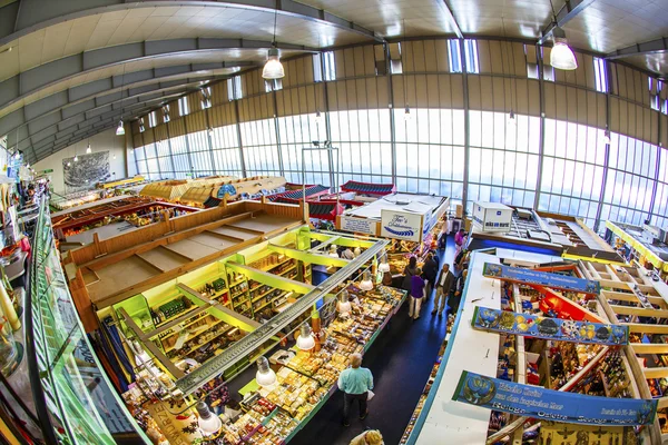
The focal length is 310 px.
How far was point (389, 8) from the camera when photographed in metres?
11.4

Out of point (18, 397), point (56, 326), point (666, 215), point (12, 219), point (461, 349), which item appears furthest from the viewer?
point (666, 215)

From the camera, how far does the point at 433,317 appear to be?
26.3 ft

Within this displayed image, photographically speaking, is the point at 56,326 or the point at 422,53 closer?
the point at 56,326

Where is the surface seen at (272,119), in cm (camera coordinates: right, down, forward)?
(-444, -740, 2209)

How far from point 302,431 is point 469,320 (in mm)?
3266

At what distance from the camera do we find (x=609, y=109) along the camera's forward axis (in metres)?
13.1

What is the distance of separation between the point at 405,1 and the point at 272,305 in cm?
1094

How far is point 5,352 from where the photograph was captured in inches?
98.1

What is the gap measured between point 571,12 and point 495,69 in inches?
263

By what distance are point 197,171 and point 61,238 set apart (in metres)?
23.6

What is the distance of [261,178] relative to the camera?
16.7 meters

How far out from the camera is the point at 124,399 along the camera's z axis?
3.83 m

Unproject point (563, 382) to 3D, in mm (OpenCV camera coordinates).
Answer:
(2913, 2024, 3895)

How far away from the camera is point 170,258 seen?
5902 mm

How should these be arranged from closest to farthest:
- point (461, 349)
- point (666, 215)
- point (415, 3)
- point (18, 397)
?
point (18, 397), point (461, 349), point (415, 3), point (666, 215)

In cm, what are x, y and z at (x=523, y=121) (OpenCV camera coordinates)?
(938, -498, 1519)

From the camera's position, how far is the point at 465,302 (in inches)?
171

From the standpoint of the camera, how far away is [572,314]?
14.3 feet

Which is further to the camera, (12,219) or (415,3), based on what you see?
(415,3)

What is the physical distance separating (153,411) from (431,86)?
17.2 m

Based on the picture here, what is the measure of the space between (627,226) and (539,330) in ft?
36.0

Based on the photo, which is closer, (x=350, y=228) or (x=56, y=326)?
(x=56, y=326)
